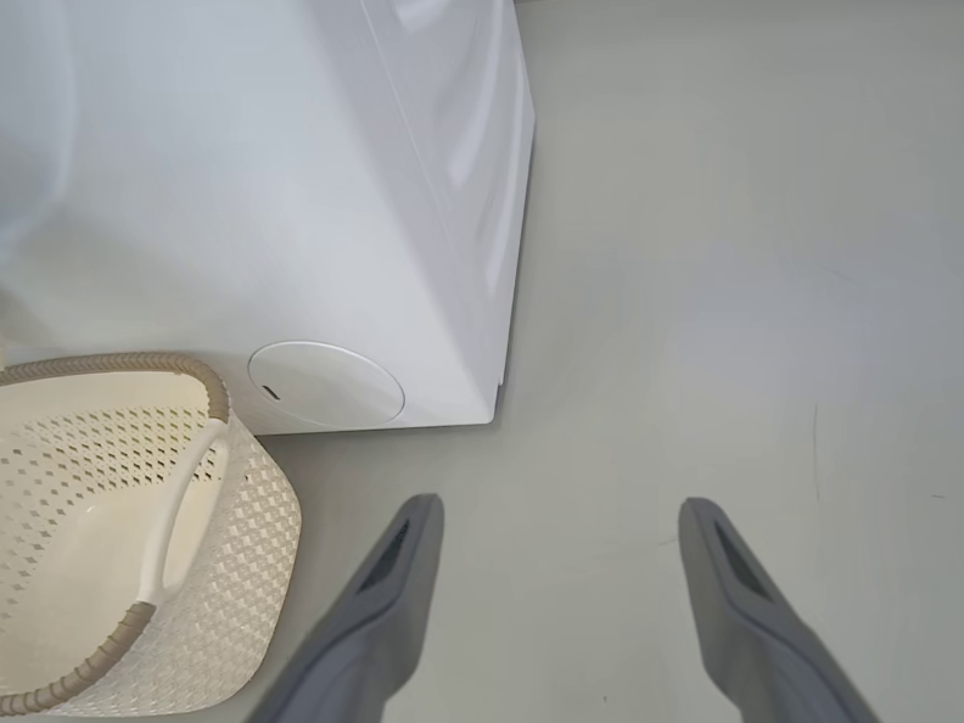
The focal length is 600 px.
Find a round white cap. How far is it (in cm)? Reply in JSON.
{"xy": [325, 385], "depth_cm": 42.6}
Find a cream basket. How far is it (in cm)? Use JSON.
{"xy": [5, 702], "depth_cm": 27.4}
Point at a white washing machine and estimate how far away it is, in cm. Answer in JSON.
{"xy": [250, 161], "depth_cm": 27.3}
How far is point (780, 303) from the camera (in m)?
0.48
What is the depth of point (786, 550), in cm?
37.2
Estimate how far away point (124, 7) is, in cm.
21.7
